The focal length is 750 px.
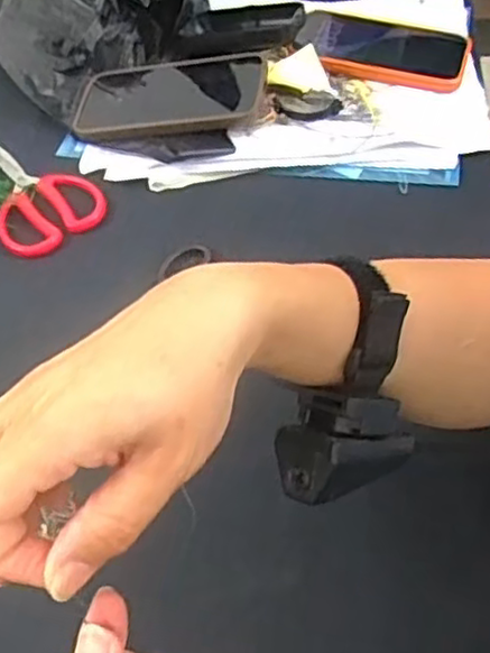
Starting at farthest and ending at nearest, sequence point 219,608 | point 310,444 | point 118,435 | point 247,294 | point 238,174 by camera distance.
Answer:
point 238,174
point 219,608
point 310,444
point 247,294
point 118,435

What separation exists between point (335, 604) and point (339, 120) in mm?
373

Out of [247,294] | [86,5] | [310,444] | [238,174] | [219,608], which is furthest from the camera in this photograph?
[86,5]

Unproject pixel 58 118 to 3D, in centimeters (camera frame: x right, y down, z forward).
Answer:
(-16.6, -18.6, 66.7)

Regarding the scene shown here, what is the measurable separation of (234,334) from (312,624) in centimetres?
21.2

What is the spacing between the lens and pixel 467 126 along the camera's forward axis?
1.946 ft

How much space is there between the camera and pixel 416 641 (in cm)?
41.6

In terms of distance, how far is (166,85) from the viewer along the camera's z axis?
0.72 metres

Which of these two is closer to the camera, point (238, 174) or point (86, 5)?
point (238, 174)

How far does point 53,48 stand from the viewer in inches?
28.23

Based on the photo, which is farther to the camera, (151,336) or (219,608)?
(219,608)

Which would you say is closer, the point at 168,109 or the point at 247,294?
the point at 247,294

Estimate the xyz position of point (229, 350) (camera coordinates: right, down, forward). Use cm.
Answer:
(-0.6, 0.9, 27.4)

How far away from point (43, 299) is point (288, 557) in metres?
0.27

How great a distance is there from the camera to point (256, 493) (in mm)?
427

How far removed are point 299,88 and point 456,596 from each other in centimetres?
40.5

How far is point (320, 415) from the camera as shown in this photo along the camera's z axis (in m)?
0.34

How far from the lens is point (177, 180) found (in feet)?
1.96

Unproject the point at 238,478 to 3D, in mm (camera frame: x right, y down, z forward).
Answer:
(-4, 84, 425)

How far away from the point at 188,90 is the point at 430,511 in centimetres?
47.1

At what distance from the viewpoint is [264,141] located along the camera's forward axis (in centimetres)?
60.7

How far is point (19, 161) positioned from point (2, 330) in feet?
0.54

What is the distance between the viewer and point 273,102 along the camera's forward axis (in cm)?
62.5
